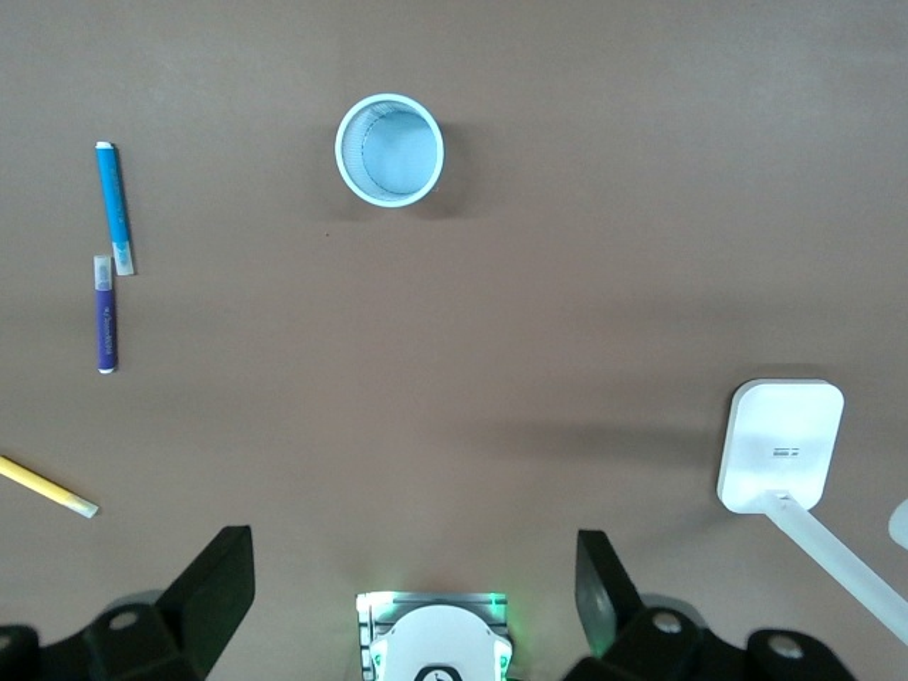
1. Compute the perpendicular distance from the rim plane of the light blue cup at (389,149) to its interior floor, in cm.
9.4
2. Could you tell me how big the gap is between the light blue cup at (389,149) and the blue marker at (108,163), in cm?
24.4
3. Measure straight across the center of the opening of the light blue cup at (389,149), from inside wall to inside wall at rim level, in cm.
8.1
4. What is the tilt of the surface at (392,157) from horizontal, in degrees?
1
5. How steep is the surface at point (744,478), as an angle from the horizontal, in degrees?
2
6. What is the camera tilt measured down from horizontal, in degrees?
72
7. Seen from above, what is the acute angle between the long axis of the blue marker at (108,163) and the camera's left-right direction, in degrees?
88
